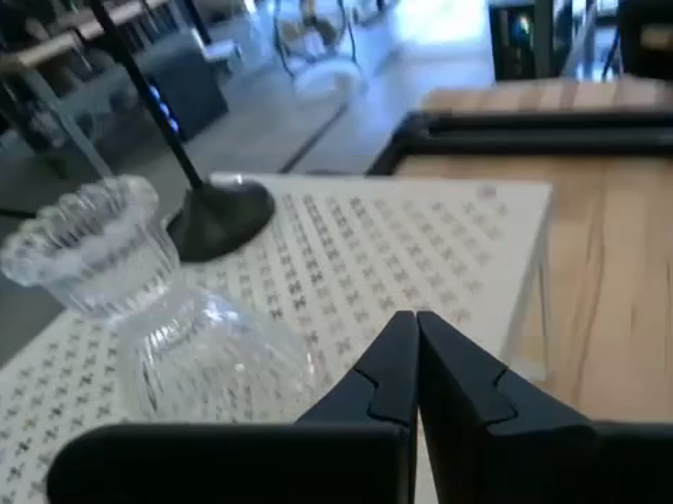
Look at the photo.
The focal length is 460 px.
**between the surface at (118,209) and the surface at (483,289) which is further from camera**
surface at (483,289)

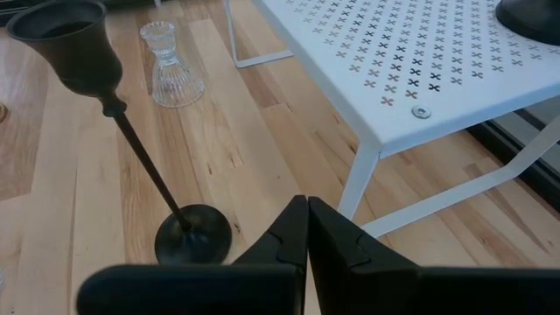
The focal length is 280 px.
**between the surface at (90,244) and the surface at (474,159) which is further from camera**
surface at (474,159)

